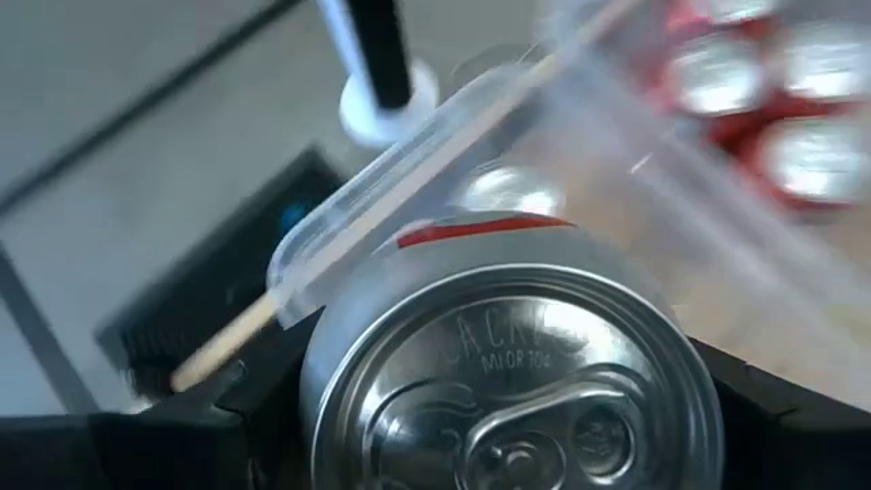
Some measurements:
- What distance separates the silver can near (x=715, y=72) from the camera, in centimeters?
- The camera is 26.7 cm from the silver can near (x=715, y=72).
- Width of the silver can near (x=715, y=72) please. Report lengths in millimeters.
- About 60 mm.
